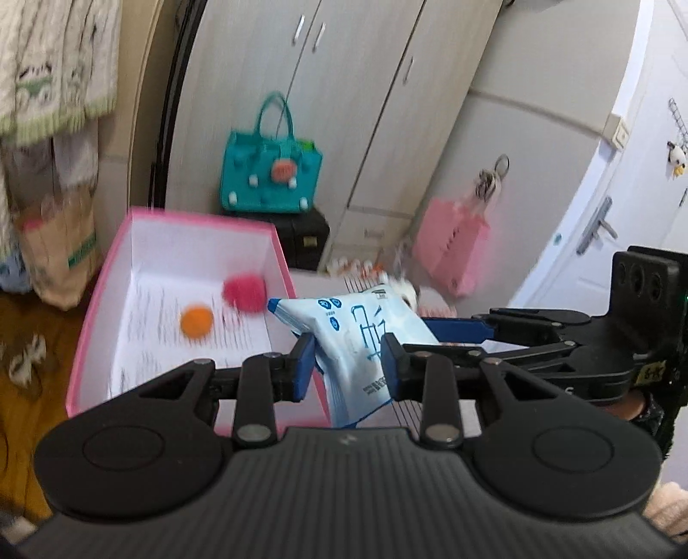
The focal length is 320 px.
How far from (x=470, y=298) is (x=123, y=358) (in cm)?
106.6

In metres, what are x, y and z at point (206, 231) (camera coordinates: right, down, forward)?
(-0.186, -0.045, 0.397)

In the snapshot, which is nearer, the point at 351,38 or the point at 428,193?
the point at 351,38

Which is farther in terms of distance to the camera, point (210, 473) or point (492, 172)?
point (492, 172)

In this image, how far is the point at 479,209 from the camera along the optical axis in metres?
1.064

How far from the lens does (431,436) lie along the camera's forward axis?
0.192 feet

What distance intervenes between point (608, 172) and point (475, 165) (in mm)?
539

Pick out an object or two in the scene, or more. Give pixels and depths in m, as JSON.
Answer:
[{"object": "orange ball", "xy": [197, 323], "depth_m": 0.350}, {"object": "pink paper bag", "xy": [452, 250], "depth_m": 1.108}, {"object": "pink box", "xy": [108, 275], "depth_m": 0.259}, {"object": "light-blue wipes pack", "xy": [357, 327], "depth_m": 0.160}, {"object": "red pompom", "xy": [244, 293], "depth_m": 0.420}]

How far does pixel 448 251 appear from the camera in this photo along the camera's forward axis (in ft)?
3.686

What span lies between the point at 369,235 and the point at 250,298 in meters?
1.047

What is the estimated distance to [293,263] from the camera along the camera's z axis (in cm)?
107.0

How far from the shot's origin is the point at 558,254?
2.801ft

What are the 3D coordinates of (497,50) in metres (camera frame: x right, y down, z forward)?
(0.633, -0.898, 1.014)

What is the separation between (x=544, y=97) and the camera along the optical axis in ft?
2.698

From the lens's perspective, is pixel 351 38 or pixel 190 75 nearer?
pixel 190 75

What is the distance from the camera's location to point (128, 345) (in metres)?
0.304

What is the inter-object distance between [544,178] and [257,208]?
0.909 metres

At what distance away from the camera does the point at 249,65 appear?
830mm
